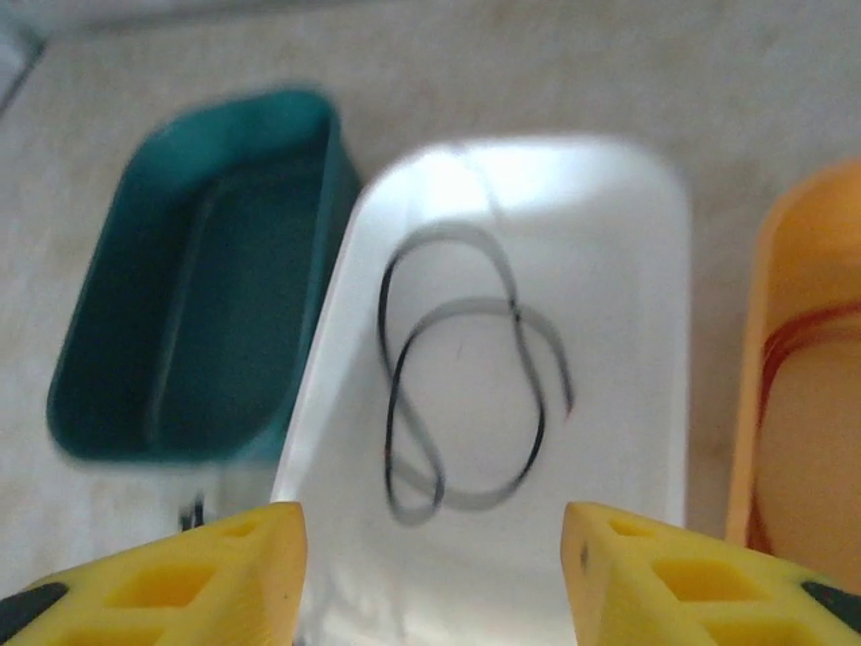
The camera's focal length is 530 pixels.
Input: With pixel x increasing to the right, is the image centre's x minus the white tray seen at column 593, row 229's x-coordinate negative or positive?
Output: negative
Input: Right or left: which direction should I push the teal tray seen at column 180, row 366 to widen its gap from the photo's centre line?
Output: left
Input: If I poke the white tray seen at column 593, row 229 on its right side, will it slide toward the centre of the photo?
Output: yes
